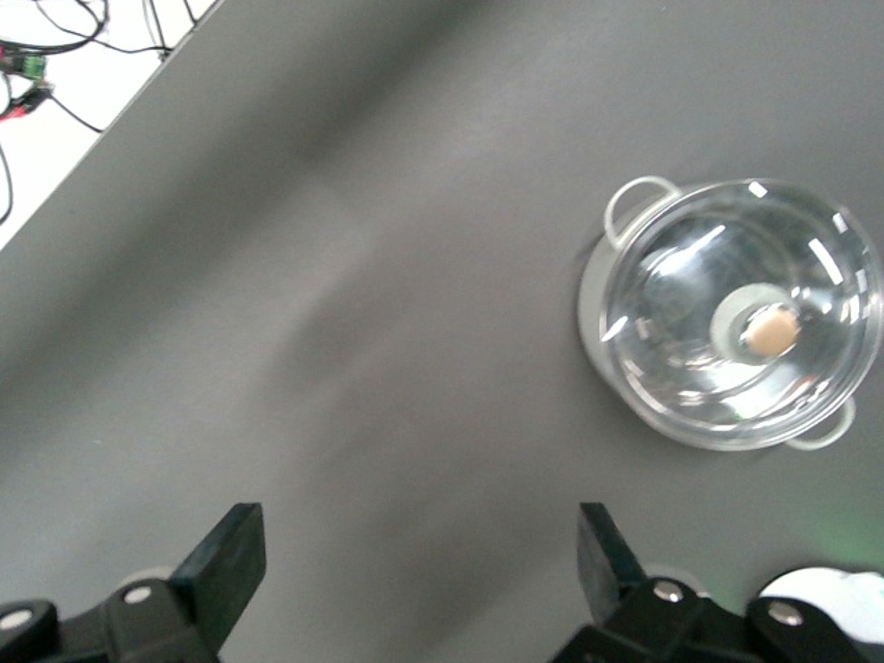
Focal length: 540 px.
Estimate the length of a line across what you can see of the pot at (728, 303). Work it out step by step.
True span: about 23.4 cm
Opposite edges: (726, 449), (733, 181)
Apparent span = sqrt((733 - 726)^2 + (449 - 181)^2) = 268 px
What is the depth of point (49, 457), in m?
0.70
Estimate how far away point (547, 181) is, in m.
0.58
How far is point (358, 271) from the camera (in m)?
0.62
